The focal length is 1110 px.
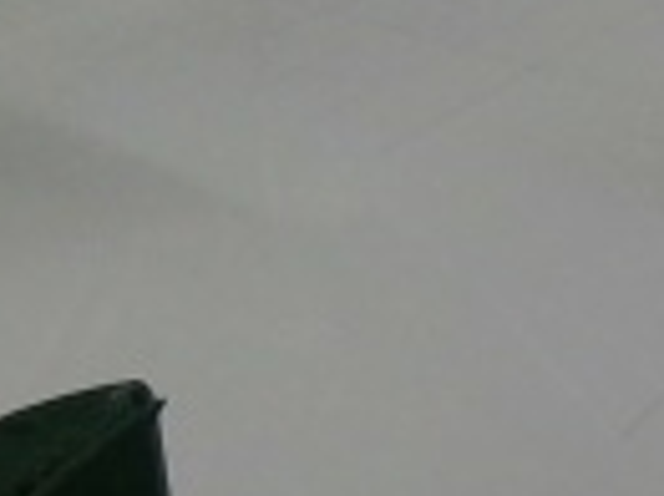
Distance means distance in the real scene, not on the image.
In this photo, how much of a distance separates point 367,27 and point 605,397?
0.689ft

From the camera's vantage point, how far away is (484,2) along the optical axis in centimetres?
40.5

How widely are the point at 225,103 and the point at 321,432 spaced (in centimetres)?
15.7

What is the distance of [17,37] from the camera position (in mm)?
407

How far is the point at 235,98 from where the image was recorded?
35.1 centimetres

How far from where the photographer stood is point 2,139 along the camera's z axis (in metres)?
0.34

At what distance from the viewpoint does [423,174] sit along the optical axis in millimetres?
299

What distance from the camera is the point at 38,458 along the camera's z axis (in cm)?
8.0

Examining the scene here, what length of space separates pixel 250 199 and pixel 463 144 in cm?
6.0

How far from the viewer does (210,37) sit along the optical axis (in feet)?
1.30

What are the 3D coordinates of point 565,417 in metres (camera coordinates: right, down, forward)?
(0.044, 0.032, 0.208)

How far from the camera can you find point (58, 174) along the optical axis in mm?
319

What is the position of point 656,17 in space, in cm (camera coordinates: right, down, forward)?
(11.2, -8.1, 38.0)

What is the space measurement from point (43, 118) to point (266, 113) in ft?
0.20

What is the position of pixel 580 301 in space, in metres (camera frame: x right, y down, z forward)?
(0.055, 0.011, 0.241)

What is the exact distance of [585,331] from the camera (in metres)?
0.23
